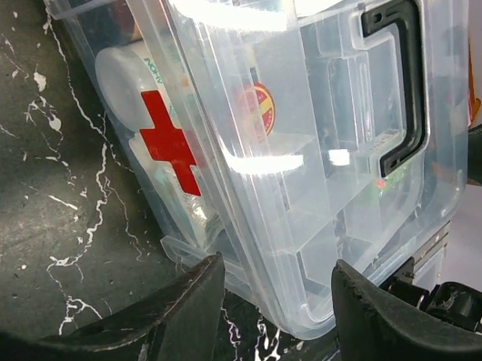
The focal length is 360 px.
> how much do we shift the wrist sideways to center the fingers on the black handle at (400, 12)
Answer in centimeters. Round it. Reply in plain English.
Taken left-right from the claw, the black handle at (400, 12) is located 6 cm to the right.
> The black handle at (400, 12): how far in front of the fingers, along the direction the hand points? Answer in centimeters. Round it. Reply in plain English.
The along-axis distance from the fingertips to the black handle at (400, 12) works out to 9 cm.
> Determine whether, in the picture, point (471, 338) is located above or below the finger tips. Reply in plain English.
In the picture, point (471, 338) is below the finger tips.
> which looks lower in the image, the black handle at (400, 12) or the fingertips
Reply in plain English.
In the image, the fingertips appear lower than the black handle at (400, 12).
